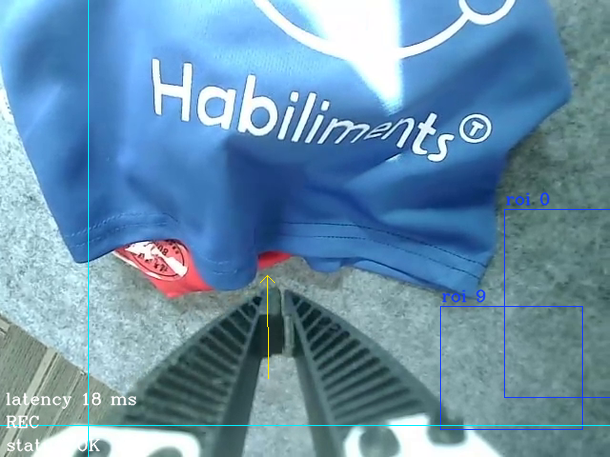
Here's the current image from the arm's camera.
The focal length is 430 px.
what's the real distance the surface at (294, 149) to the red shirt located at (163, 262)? 10.3 centimeters.
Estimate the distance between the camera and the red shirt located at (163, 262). 22.6 centimeters.
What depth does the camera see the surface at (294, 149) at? 16.7 centimeters.
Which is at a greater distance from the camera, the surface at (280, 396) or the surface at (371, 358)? The surface at (280, 396).
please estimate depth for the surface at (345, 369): 9.8 centimeters.
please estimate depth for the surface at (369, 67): 15.7 centimeters.
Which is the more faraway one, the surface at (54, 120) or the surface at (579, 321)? The surface at (579, 321).
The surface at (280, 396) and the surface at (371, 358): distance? 16.4 centimeters.
